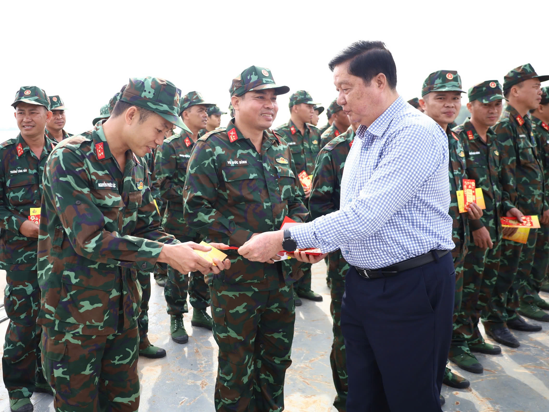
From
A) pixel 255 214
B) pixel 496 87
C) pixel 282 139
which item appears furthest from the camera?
pixel 496 87

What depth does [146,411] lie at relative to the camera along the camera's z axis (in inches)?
125

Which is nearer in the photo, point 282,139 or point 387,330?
point 387,330

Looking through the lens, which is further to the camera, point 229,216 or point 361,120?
point 229,216

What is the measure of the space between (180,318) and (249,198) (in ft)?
7.76

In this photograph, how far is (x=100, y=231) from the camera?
202 cm

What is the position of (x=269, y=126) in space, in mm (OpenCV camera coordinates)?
(-36, -548, 2959)

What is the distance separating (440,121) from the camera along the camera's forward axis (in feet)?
12.0

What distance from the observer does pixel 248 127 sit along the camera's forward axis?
2.94 meters

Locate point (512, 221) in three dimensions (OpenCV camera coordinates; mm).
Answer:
(2277, 152, 4161)

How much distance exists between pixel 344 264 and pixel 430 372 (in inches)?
49.0

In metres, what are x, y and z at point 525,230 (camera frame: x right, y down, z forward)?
(2.38, 0.23, 4.11)

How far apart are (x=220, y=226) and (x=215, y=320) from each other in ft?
2.04

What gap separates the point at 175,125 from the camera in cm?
219

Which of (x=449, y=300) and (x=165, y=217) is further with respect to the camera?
(x=165, y=217)

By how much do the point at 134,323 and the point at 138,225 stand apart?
569 mm

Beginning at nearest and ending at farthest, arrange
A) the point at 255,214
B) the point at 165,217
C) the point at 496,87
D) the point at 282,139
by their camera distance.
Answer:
the point at 255,214 → the point at 282,139 → the point at 496,87 → the point at 165,217

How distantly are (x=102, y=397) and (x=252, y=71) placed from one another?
220cm

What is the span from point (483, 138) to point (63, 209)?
12.5ft

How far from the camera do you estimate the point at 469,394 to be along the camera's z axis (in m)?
3.46

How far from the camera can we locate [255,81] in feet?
9.42

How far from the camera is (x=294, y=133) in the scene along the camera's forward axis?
6.92 meters

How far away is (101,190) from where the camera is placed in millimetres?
2106
